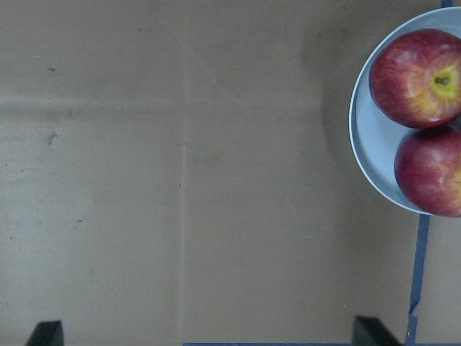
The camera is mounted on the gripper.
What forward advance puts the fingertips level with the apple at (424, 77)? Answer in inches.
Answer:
8.3
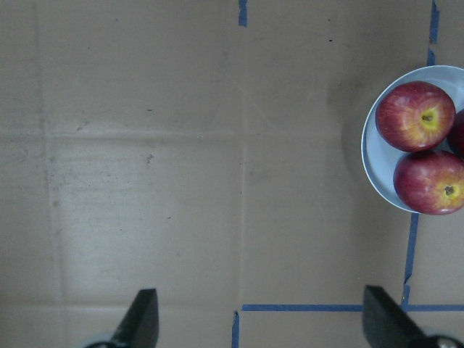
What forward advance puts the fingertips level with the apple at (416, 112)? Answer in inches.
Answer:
8.3
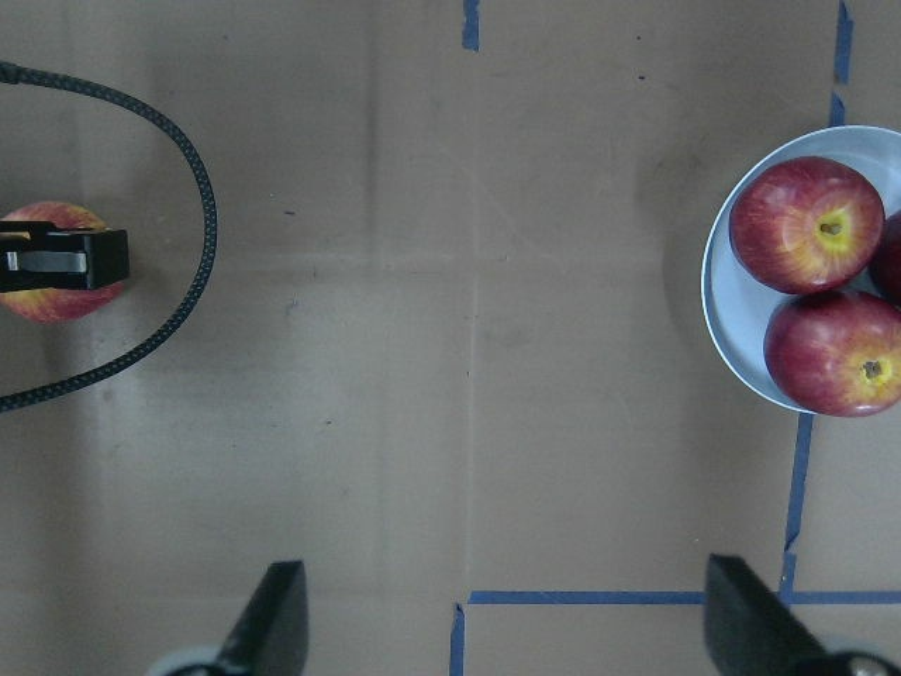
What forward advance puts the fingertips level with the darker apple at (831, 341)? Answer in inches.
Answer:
8.8
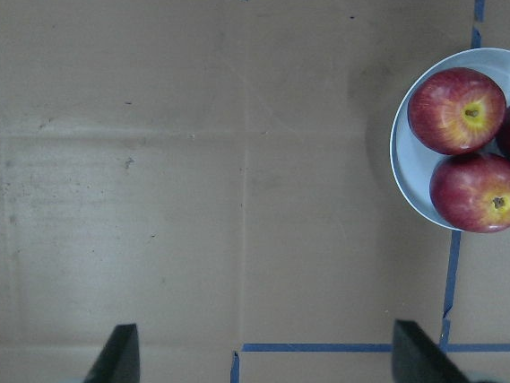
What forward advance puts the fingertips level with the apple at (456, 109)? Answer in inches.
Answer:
8.3
